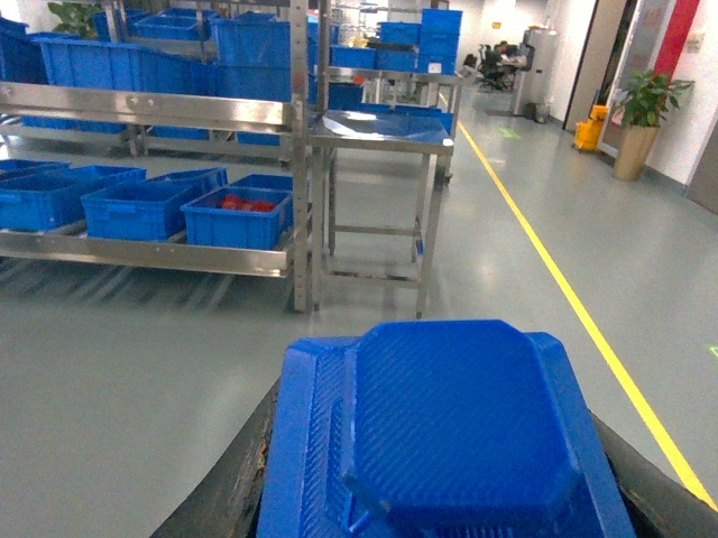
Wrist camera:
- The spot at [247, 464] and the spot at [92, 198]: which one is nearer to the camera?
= spot at [247, 464]
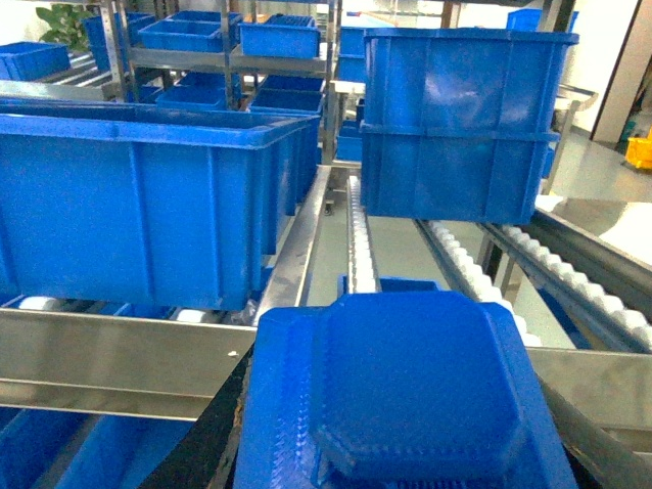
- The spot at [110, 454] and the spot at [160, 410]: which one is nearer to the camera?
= spot at [160, 410]
